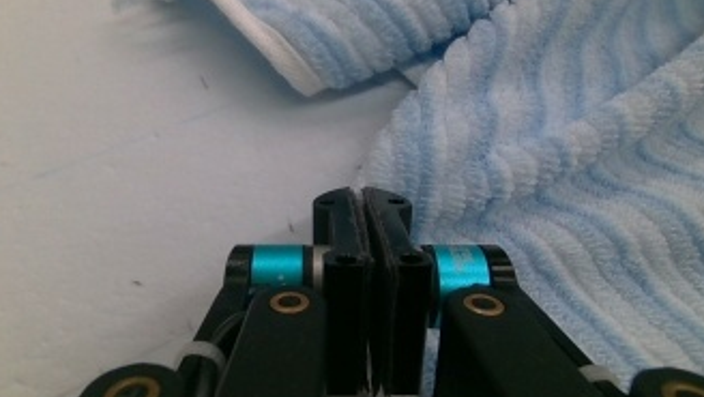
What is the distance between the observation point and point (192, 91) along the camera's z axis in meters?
0.141

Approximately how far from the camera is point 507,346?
0.064 metres

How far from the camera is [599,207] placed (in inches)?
4.68

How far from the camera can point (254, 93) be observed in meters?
0.144

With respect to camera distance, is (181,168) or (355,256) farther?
(181,168)

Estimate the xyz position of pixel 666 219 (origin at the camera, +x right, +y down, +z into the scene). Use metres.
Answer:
(0.073, 0.005, 0.115)

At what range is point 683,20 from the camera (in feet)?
0.600

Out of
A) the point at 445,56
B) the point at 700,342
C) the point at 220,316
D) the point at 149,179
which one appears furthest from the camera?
the point at 445,56

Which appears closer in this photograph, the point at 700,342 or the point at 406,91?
the point at 700,342

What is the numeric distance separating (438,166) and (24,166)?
4.30 inches

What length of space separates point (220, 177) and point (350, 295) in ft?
0.210

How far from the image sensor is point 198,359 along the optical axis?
6.3 centimetres

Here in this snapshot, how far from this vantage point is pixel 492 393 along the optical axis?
5.8 centimetres

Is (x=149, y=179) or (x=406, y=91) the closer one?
(x=149, y=179)

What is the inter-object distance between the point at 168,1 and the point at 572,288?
0.150 meters

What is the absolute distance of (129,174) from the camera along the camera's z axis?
0.122 m

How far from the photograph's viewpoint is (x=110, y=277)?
0.106 metres

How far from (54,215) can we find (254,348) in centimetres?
8.3

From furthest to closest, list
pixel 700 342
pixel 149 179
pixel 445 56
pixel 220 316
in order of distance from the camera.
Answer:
pixel 445 56, pixel 149 179, pixel 700 342, pixel 220 316

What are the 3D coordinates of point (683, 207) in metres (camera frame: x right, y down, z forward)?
(0.079, 0.002, 0.118)

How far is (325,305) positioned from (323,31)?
0.309 feet

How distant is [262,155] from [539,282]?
7.7 centimetres

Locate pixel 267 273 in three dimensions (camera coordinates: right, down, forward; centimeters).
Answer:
(-1.5, 1.3, 7.9)
